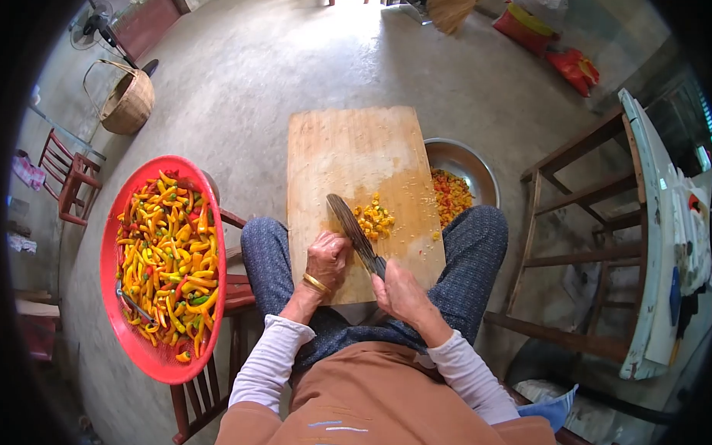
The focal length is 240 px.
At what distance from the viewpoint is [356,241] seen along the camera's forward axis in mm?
437

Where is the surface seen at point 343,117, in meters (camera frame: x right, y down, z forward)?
(-0.032, -0.252, 0.526)

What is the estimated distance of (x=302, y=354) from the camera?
1.267 feet

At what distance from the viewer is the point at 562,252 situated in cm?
78.6

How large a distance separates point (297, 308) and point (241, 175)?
0.652 meters

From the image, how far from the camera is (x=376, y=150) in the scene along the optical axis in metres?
0.507

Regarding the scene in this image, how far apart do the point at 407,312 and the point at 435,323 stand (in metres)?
0.045

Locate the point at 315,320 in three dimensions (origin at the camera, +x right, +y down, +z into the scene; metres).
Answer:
(-0.082, 0.190, 0.429)

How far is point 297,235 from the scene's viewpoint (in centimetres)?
46.3

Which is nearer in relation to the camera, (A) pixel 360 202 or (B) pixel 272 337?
(B) pixel 272 337

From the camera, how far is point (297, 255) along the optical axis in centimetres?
45.3

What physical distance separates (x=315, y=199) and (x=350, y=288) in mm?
191

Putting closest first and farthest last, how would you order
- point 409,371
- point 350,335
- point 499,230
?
point 409,371
point 499,230
point 350,335

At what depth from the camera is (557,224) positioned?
0.790m

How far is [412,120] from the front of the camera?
0.528m

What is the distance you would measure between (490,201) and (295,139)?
65.9cm

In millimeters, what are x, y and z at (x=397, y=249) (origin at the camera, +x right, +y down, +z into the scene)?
(82, 53, 461)

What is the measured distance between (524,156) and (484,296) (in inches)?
33.67

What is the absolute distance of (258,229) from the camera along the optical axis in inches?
16.32

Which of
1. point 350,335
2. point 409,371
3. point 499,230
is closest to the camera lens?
point 409,371

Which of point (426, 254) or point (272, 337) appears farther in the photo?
point (426, 254)

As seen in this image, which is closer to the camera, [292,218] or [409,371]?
[409,371]

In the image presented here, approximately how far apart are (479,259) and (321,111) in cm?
47.9
